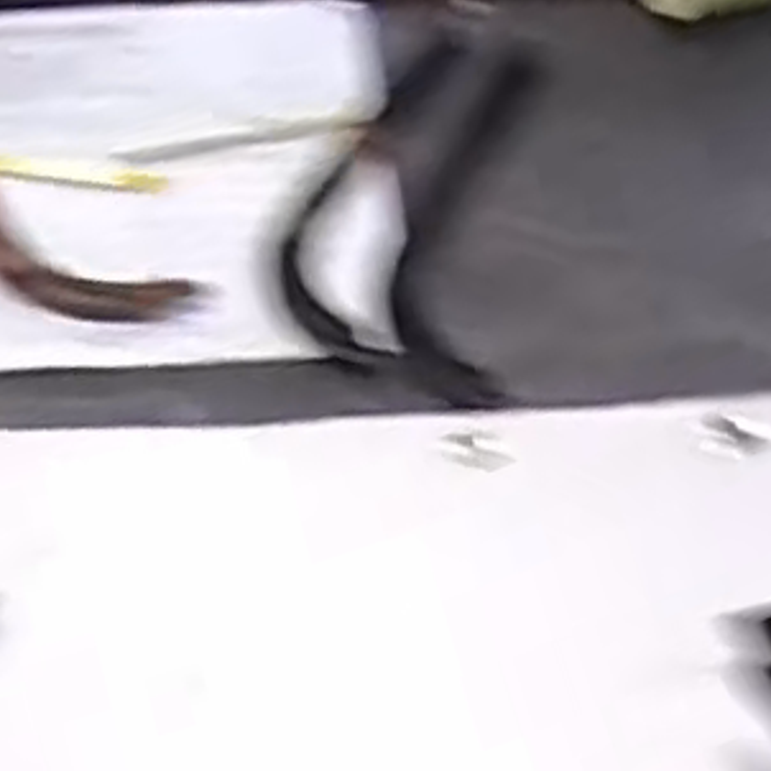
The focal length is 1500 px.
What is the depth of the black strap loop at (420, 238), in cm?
53.2
